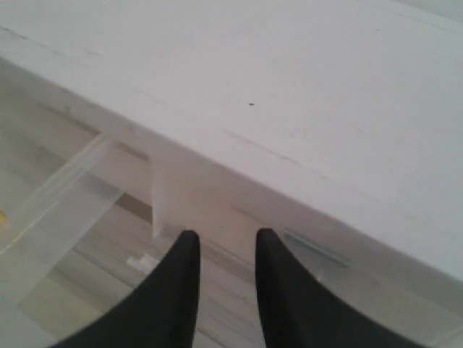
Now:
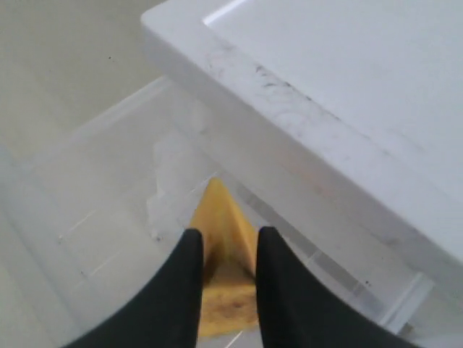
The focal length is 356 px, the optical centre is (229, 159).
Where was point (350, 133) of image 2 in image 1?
[37, 44]
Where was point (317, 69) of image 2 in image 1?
[32, 15]
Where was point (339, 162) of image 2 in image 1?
[21, 58]
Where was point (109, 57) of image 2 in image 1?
out of view
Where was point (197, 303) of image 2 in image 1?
on the gripper
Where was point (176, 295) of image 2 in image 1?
on the gripper
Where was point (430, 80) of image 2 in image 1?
[124, 19]
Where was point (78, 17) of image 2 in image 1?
out of view
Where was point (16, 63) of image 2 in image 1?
out of view
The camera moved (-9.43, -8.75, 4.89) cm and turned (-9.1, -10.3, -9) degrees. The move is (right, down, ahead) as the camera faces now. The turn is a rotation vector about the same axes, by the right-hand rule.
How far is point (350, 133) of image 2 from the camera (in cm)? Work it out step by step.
Match in image 1: (37, 44)
Lens distortion: small
Corrected for the turn = (37, 44) rotated by (9.1, 10.3, 9) degrees = (127, -35)
Shift in x = 127 - 350 = -223 px
Pixels from centre = 127 - 229 = -102 px
Depth = (focal length * move right - pixels from centre * move ahead) / shift = (356 * (-9.43) - (-102) * 4.89) / (-223) = (-3357.08 - (-498.78)) / (-223) = -2858.3 / (-223) = 12.8 cm
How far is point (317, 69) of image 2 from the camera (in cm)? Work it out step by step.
Match in image 1: (32, 15)
Lens distortion: small
Corrected for the turn = (32, 15) rotated by (9.1, 10.3, 9) degrees = (125, -67)
Shift in x = 125 - 317 = -192 px
Pixels from centre = 125 - 229 = -104 px
Depth = (focal length * move right - pixels from centre * move ahead) / shift = (356 * (-9.43) - (-104) * 4.89) / (-192) = (-3357.08 - (-508.56)) / (-192) = -2848.52 / (-192) = 14.8 cm
